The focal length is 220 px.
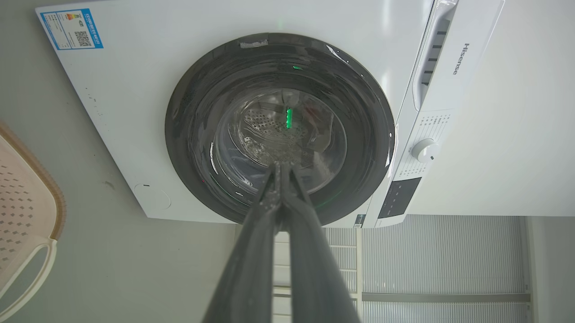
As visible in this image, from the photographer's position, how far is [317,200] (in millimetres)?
569

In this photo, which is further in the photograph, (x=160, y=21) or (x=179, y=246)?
(x=179, y=246)

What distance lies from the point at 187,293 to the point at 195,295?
0.087m

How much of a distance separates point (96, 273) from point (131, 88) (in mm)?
490

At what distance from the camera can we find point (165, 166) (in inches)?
22.52

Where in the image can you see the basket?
(22, 197)

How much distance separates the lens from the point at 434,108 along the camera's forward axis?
0.443 meters

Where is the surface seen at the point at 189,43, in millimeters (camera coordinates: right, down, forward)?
(-174, -203, 392)

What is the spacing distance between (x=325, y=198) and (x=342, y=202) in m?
0.042

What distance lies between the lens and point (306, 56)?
0.366 meters

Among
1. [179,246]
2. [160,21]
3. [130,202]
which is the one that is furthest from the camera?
[179,246]

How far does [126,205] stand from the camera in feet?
2.138

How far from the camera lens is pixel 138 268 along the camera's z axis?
70.1 cm

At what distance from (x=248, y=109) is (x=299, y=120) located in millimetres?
112

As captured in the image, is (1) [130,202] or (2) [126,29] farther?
(1) [130,202]

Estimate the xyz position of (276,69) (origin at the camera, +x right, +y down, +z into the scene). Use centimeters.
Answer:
(-1.7, -15.0, 38.4)

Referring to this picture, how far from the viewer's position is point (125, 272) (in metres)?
0.644

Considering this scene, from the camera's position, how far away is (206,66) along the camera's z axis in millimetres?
390
